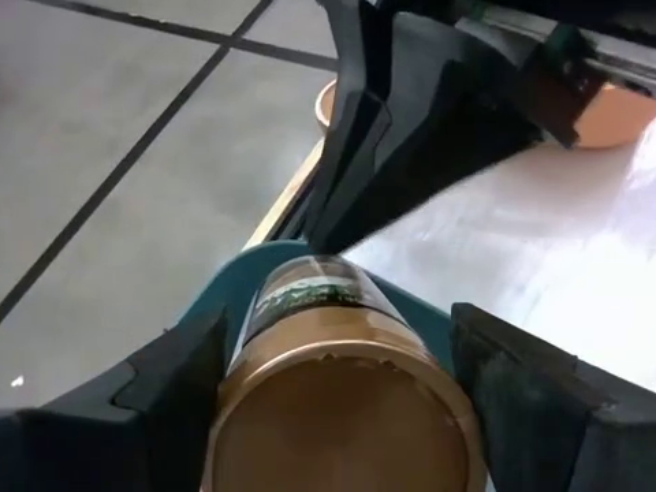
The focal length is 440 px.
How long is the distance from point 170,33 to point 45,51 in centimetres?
80.6

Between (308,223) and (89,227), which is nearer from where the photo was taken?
(308,223)

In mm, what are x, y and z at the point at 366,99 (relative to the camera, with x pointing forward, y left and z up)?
(131, -11, 43)

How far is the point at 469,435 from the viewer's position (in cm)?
8.9

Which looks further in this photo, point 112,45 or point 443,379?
point 112,45

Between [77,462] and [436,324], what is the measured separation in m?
0.208

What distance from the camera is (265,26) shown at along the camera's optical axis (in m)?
2.031

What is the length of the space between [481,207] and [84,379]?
135.1 cm

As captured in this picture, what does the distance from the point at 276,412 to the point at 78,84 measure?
100.21 inches

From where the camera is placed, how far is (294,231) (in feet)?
1.331

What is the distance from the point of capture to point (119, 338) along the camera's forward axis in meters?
1.355

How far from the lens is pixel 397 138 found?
12.1 centimetres

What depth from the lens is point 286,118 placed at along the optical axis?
5.579 feet

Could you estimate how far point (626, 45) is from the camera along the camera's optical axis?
92 mm

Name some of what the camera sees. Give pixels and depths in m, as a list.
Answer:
- jar (331, 397): 0.089 m

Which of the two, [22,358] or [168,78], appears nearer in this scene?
[22,358]

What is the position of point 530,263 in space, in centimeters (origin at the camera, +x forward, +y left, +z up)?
(35.8, -15.9, -1.4)

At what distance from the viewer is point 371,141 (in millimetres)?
127
